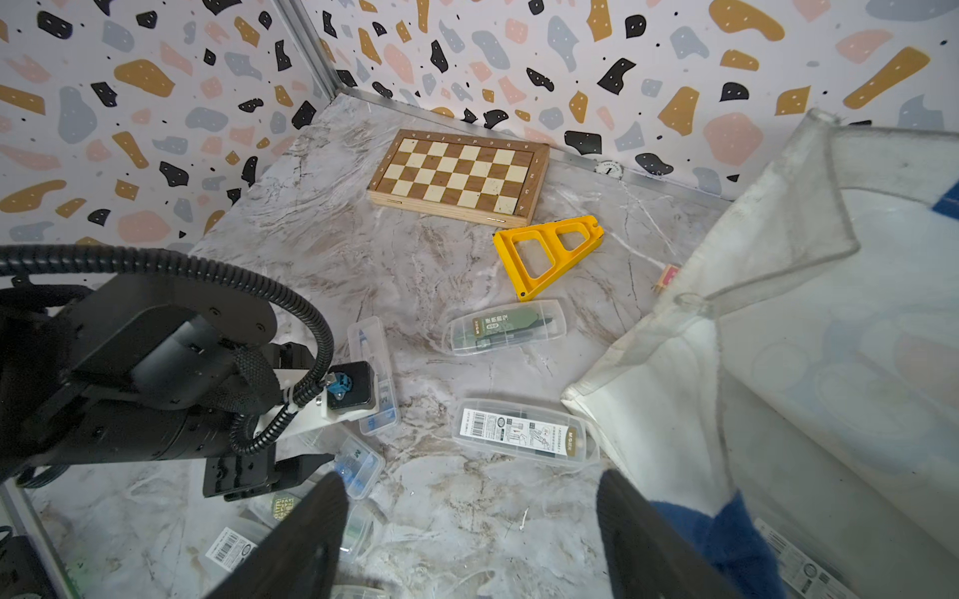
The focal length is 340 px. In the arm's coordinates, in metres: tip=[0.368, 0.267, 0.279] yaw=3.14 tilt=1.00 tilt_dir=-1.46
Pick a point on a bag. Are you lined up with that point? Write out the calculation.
Bag: pixel (777, 363)
Going straight down, the gripper lands at: (521, 502)
Gap right in the image ≈ 0.224 m
Gap up in the image ≈ 0.096 m
Image right, in the arm's axes = (cos(yaw), sin(yaw)) = (cos(3.14), sin(3.14)) = (-1.000, 0.002)
Image up, in the arm's axes = (-sin(yaw), cos(yaw)) = (-0.002, -1.000)
Move = gap right × image right + gap up × image up = 0.224 × (-1.000, 0.002) + 0.096 × (-0.002, -1.000) = (-0.224, -0.096) m
Target = tip + move = (0.368, 0.267) + (-0.224, -0.096) = (0.144, 0.171) m
Distance to move = √((-0.224)² + (-0.096)²) = 0.244 m
Lined up (within 0.02 m)? 0.244 ≥ 0.02, so no
